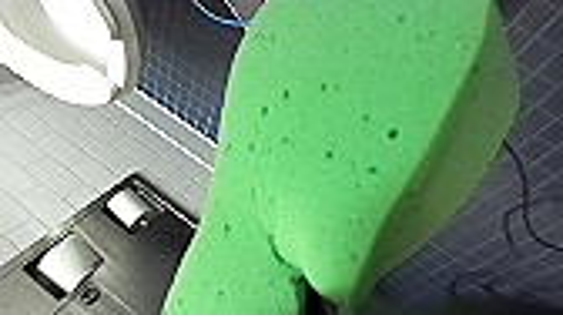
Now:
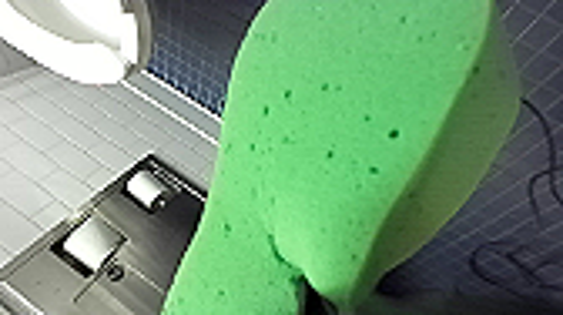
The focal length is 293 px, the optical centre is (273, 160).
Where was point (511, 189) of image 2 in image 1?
[487, 221]
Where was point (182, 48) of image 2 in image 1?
[173, 68]
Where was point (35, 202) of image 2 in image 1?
[12, 219]
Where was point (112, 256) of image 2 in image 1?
[89, 277]
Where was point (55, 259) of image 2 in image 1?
[27, 280]
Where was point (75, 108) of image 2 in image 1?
[61, 123]
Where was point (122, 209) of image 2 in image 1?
[102, 228]
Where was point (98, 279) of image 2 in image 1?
[71, 303]
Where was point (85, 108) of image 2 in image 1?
[72, 124]
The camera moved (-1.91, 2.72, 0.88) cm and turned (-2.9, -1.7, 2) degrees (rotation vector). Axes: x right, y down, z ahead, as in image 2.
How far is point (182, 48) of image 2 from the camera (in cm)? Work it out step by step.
Same point in image 1: (173, 68)
Lens distortion: small
With the camera's turn undone = (173, 68) rotated by (2.9, 1.7, -2) degrees = (178, 56)
Disparity in y = 56 − 48 = 8 px, too small to triangulate
Estimated depth ≈ 102.6 cm
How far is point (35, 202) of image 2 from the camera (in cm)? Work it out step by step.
Same point in image 1: (12, 219)
Lens distortion: small
With the camera's turn undone = (12, 219) rotated by (2.9, 1.7, -2) degrees = (31, 211)
Disparity in y = 211 − 202 = 9 px, too small to triangulate
Estimated depth ≈ 81.4 cm
